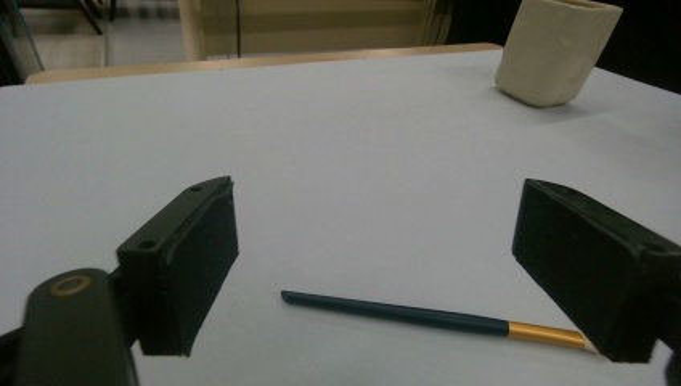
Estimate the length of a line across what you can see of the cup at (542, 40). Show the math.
True size: about 10.2 cm
Endpoints: (513, 26), (594, 66)
Apparent size = sqrt((594 - 513)^2 + (66 - 26)^2) = 90 px
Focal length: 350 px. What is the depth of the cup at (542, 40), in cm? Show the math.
Distance = focal length * true size / apparent size = 350 * 10.2 / 90 = 39.7 cm
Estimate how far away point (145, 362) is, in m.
0.146
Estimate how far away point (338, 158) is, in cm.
28.4
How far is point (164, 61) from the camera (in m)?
2.322
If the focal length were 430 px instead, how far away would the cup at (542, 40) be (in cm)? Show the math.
Distance = focal length * true size / apparent size = 430 * 10.2 / 90 = 48.7 cm
